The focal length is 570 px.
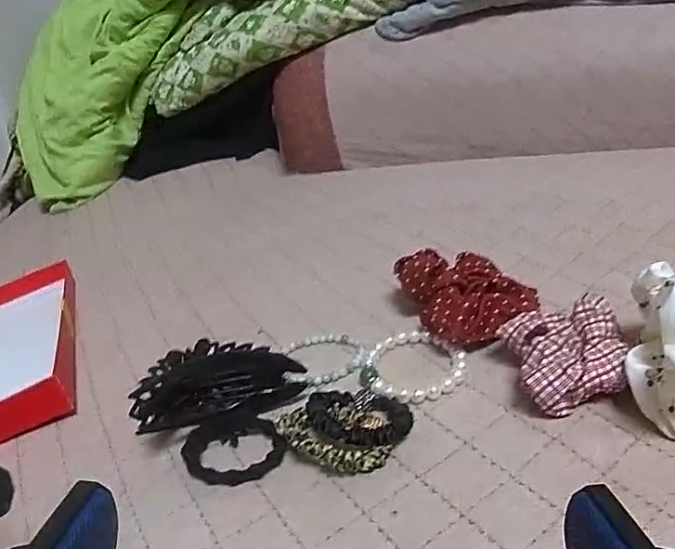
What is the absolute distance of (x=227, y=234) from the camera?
614 millimetres

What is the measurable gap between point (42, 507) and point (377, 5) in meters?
0.693

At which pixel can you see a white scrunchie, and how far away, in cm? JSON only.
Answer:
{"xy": [673, 359], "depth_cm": 22.6}

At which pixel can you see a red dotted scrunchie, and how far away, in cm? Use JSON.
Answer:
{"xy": [463, 285], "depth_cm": 37.5}

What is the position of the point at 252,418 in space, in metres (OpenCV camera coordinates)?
(-0.050, 0.083, 0.323)

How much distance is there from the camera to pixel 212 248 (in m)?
0.586

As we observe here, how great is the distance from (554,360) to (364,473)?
0.117 meters

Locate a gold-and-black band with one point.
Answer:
(332,450)

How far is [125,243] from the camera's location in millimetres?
658

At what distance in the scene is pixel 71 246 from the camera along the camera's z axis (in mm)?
696

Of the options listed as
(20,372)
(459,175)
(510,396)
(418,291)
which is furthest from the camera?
(459,175)

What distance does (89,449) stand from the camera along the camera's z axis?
1.100 feet

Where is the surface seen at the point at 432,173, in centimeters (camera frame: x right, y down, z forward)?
(11.0, -11.9, 65.8)

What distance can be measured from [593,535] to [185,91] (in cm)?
83.8

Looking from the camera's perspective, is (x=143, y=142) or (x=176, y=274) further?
(x=143, y=142)

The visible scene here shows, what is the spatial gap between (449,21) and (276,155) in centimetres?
33.1

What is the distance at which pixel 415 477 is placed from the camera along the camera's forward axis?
26.8cm

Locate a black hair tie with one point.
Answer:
[233,454]

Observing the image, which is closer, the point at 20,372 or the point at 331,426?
the point at 331,426

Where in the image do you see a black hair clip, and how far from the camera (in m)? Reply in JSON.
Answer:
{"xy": [211, 385], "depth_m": 0.326}

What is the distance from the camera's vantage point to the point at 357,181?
2.231 ft

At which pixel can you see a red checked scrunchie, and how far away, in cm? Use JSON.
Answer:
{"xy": [564, 355], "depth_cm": 28.8}

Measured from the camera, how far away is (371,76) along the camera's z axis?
0.722m
